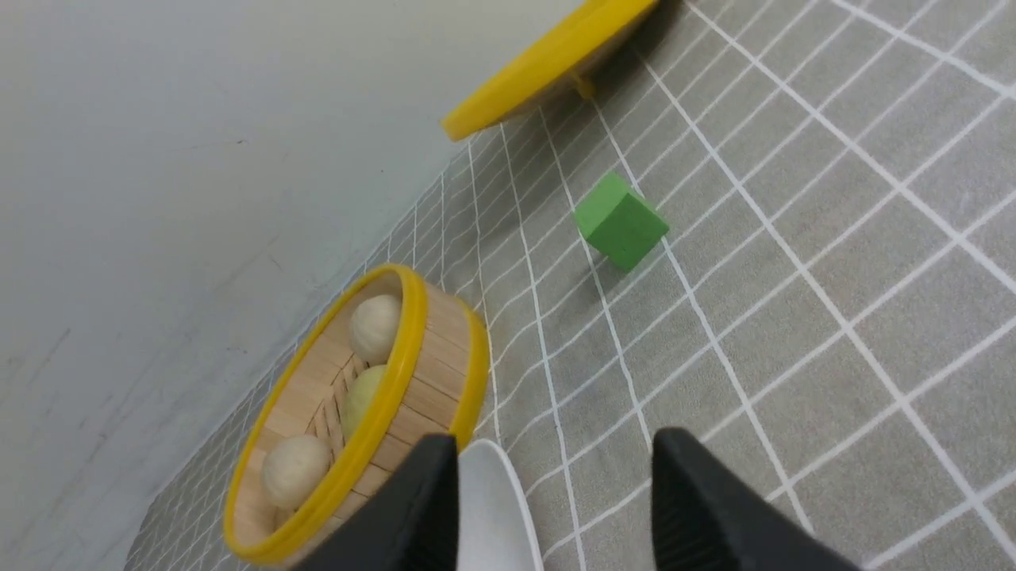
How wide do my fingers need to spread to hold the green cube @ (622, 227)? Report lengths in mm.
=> I'd say 47 mm.
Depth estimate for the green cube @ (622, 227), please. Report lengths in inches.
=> It's roughly 15 in from the lens.
